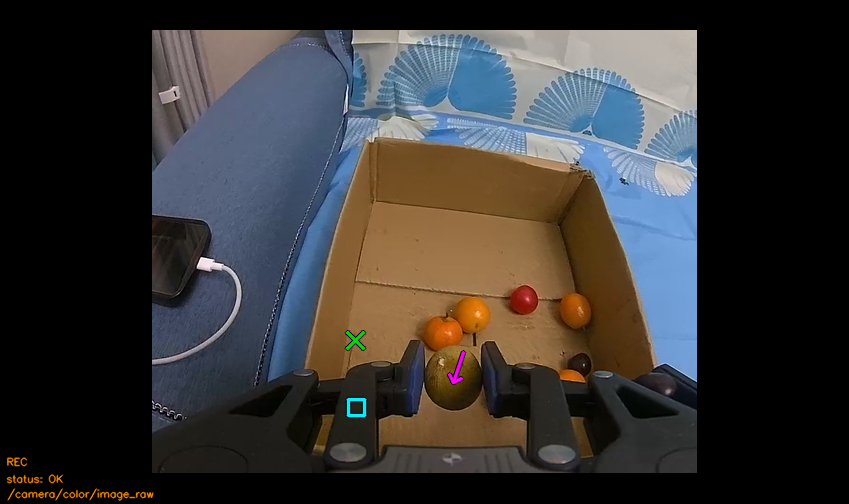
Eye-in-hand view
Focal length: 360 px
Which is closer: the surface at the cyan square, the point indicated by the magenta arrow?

the surface at the cyan square

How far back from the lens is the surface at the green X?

13.8 in

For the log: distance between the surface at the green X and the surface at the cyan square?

11.2 in

